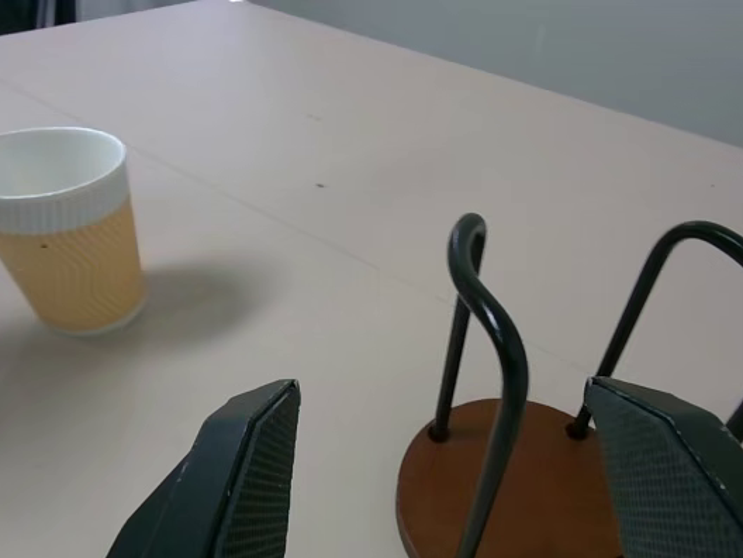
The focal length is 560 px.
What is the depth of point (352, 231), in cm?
38.1
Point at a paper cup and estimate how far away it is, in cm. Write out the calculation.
Position in the image: (68, 268)
Edges: (31, 130), (58, 329)
Size in pixels = sqrt((58 - 31)^2 + (329 - 130)^2) = 201 px
Actual size: about 10.0 cm
Distance from the camera = focal length * actual size / size in pixels = 560 * 10.0 / 201 = 27.9 cm
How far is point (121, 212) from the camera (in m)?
0.263
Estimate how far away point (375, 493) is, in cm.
23.0
